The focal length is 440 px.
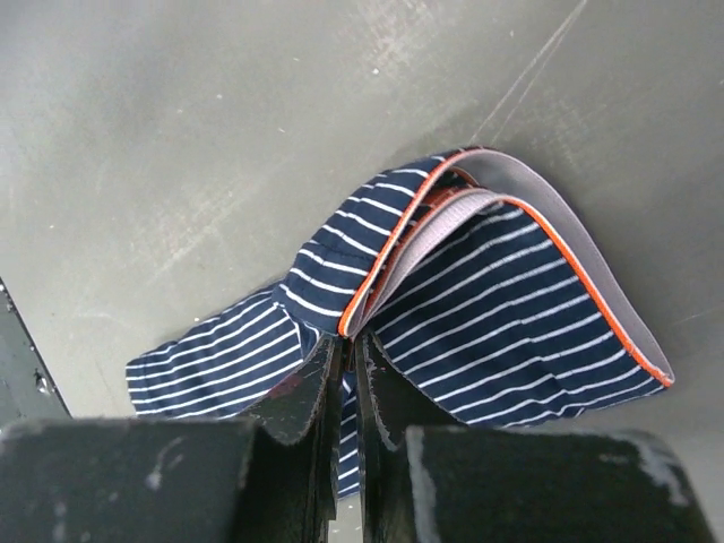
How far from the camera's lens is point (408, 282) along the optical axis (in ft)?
0.51

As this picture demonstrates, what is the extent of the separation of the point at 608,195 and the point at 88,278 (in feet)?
0.98

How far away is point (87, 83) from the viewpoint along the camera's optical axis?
246mm

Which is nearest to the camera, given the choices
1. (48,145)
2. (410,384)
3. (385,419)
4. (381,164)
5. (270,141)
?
(385,419)

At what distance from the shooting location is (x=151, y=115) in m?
0.23

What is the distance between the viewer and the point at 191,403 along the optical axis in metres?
0.23

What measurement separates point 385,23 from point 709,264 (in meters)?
0.13

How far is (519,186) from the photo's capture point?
138mm

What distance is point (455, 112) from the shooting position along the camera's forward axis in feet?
0.50

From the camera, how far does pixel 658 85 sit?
124mm

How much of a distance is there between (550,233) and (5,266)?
0.40 metres

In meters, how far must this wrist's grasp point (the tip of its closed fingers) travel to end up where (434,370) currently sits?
0.03

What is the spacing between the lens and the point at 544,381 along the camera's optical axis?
5.63 inches

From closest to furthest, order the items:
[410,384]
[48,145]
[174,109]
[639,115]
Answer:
[410,384] → [639,115] → [174,109] → [48,145]

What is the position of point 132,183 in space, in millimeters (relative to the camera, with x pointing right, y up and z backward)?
(-128, 51, -246)

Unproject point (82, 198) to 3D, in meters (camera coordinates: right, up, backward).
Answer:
(-0.175, 0.048, -0.274)

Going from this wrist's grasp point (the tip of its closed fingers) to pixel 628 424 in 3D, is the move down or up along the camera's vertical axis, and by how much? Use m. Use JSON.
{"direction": "down", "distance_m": 0.030}

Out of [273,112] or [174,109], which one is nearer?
[273,112]

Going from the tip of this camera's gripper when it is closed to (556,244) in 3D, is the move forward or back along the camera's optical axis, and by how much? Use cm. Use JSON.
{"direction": "back", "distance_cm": 2.0}

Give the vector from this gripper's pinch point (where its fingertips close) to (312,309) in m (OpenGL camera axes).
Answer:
(-0.011, 0.010, 0.015)

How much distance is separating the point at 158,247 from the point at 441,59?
0.18 metres

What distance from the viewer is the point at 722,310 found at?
0.421 ft

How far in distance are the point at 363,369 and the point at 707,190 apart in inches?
4.32

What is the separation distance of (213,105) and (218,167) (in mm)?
28

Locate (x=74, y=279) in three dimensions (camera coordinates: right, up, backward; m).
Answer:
(-0.196, -0.003, -0.300)

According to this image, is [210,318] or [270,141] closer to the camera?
[270,141]
